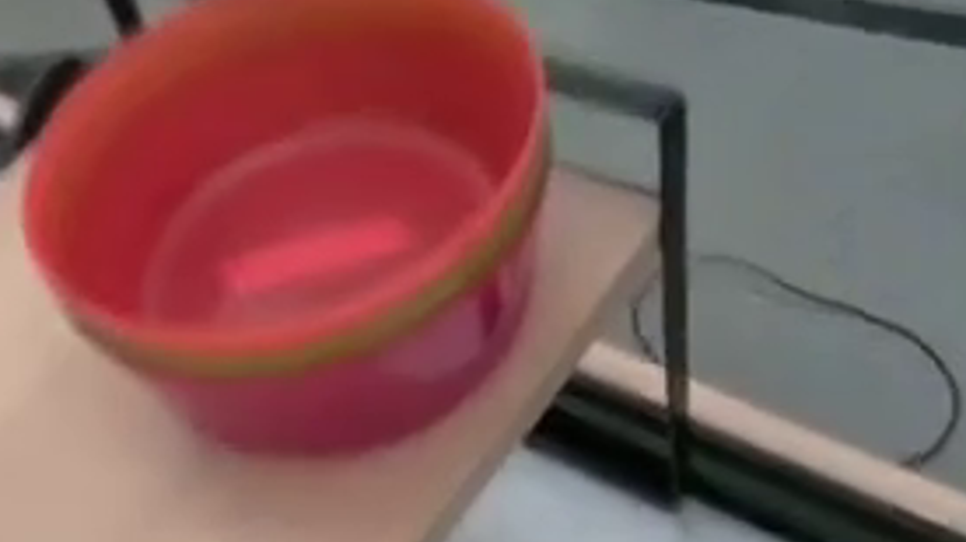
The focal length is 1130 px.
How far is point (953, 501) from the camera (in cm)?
37.7
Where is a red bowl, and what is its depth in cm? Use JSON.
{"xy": [285, 180], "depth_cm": 30.5}
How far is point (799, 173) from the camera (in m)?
1.573
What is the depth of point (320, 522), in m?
0.263
